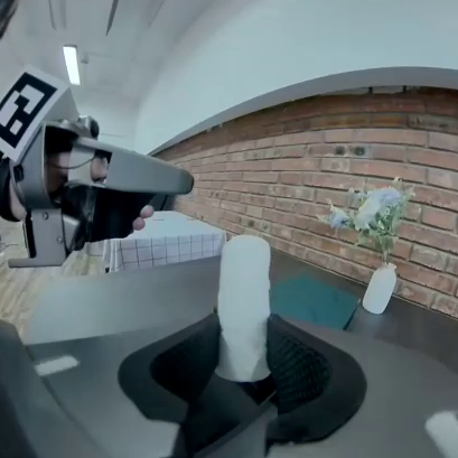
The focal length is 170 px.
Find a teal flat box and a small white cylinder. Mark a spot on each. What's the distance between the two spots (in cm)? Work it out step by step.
Teal flat box: pixel (315, 299), depth ≈ 27.0 cm
Small white cylinder: pixel (244, 290), depth ≈ 10.0 cm
Difference across the image ≈ 14.9 cm
Depth difference = 27.0 − 10.0 = 17.0 cm
Total distance = √(difference across the image² + depth difference²) = √(14.9² + 17.0²) = 22.6 cm
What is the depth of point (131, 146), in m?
3.193
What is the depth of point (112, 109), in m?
2.693
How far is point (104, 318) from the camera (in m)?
0.223
